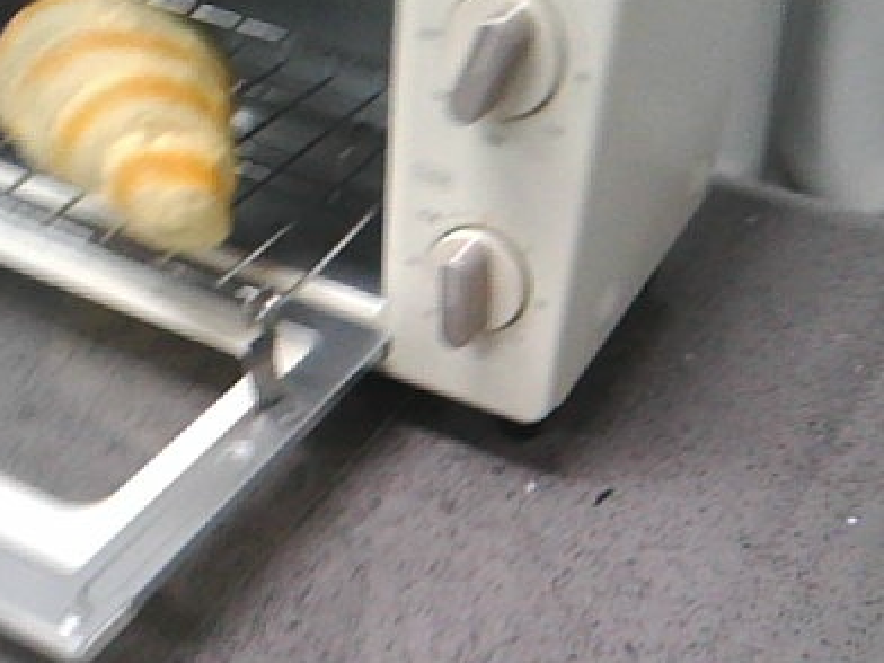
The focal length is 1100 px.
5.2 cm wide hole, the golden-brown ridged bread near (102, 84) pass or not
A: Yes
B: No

B

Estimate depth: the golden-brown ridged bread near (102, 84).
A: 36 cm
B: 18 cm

A

